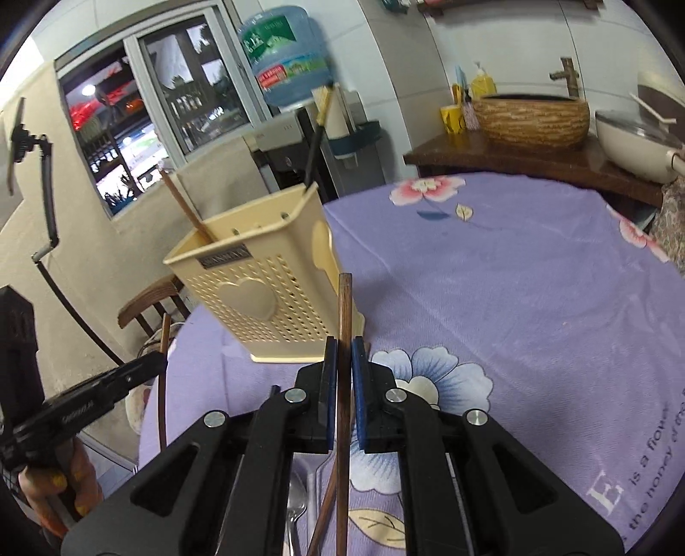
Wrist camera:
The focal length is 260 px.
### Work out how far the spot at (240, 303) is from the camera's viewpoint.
213 millimeters.

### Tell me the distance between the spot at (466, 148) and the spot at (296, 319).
722 millimeters.

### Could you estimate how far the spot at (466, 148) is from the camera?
648 millimeters.

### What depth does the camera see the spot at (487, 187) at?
415 millimeters.

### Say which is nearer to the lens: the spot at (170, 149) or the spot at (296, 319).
The spot at (296, 319).

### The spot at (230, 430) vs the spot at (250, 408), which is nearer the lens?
The spot at (230, 430).

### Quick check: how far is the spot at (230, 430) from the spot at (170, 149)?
1042 millimeters.

